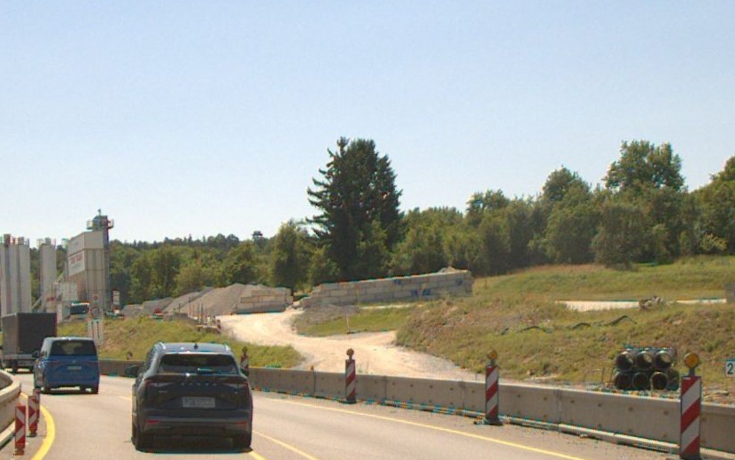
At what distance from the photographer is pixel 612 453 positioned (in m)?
21.5

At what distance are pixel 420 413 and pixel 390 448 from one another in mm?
11392

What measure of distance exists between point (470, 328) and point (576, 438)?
2163 inches

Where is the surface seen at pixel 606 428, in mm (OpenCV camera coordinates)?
(4141, 3296, 25101)

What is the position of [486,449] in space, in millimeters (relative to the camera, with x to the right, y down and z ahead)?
(1823, 3216, 21966)

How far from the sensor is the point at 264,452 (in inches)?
838

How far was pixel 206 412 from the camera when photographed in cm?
2095

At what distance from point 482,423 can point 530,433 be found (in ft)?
10.6

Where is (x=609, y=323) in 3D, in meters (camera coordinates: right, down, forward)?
(12.38, 4.62, 74.39)

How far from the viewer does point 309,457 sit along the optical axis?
20.3 metres

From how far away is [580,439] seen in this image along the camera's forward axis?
82.1 ft

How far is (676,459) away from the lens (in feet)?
65.5

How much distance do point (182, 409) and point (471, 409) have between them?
1299cm

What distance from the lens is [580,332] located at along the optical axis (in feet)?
228

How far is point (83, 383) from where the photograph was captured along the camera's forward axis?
47.4 meters

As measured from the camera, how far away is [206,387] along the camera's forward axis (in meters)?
20.9
